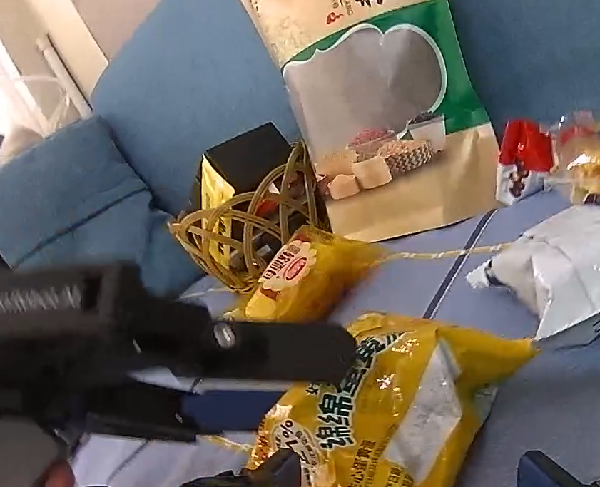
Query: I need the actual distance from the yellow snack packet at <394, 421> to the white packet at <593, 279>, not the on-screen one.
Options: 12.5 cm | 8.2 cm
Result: 8.2 cm
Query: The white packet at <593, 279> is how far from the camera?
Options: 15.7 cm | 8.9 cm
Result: 15.7 cm
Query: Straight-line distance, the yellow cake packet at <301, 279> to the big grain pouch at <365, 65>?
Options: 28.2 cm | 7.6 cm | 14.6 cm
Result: 14.6 cm
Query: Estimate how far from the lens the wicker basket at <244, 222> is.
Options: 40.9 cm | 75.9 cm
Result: 40.9 cm
